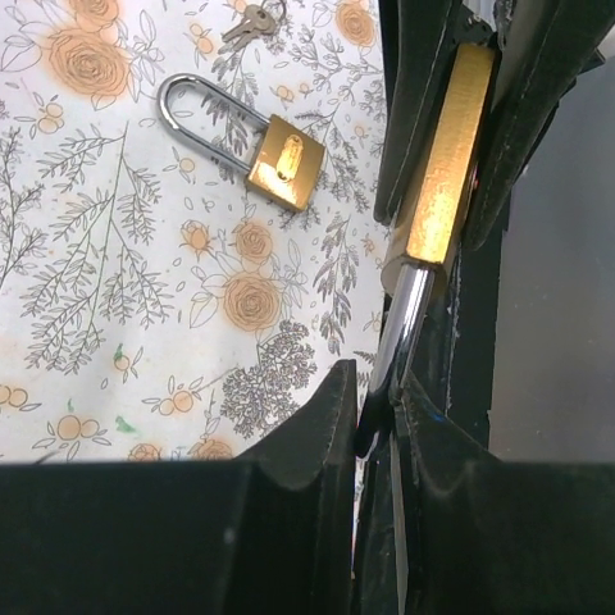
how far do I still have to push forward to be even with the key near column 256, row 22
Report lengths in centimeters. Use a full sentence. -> The approach depth from the fingertips to the key near column 256, row 22 is about 31.4 cm.
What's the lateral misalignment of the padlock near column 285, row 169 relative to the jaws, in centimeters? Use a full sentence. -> Seen from the wrist camera, the padlock near column 285, row 169 is offset from the fingertips by 6.6 cm left.
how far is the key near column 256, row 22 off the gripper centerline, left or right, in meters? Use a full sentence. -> Compared with the fingertips, the key near column 256, row 22 sits off to the side by 0.090 m left.
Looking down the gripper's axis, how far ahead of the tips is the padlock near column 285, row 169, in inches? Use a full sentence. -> Projected onto the approach axis, the distance from the fingertips to the padlock near column 285, row 169 comes to 8.5 in.
